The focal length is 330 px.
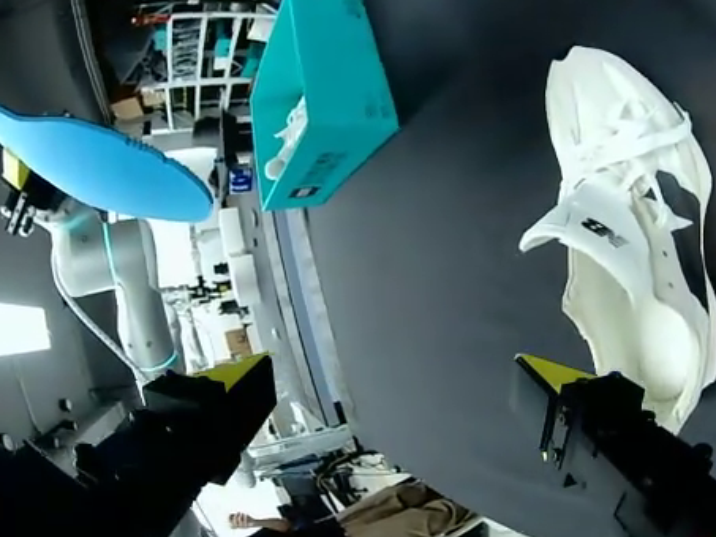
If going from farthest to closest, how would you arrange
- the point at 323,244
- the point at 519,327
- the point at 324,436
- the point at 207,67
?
the point at 207,67 → the point at 324,436 → the point at 323,244 → the point at 519,327

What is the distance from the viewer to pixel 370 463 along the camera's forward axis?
207.2cm

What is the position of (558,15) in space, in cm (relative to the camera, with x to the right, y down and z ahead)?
(17.4, -22.5, 19.0)

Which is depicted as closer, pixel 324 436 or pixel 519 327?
pixel 519 327

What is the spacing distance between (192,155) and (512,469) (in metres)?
5.087

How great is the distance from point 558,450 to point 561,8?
329mm

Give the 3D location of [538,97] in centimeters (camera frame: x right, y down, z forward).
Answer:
(16.3, -15.7, 24.3)

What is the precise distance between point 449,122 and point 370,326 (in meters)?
0.425

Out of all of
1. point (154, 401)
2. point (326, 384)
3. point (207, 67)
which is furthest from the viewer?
point (207, 67)

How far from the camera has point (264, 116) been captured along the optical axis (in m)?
0.728

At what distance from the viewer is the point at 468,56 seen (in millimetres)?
300

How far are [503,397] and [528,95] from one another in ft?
1.131

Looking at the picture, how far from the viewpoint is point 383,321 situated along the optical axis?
0.604 m

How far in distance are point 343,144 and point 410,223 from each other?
15.1cm

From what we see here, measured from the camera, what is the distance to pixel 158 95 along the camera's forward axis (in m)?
3.552

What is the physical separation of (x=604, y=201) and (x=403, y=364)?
49.0cm

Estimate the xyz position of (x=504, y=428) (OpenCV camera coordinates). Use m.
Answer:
(0.183, 0.214, 0.366)

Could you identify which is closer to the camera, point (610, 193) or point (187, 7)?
point (610, 193)

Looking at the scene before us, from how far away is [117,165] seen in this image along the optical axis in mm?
147

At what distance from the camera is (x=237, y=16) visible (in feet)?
7.890

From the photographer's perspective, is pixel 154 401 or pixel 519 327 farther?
pixel 519 327

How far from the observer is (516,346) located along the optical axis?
0.332 m

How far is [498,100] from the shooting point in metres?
0.285
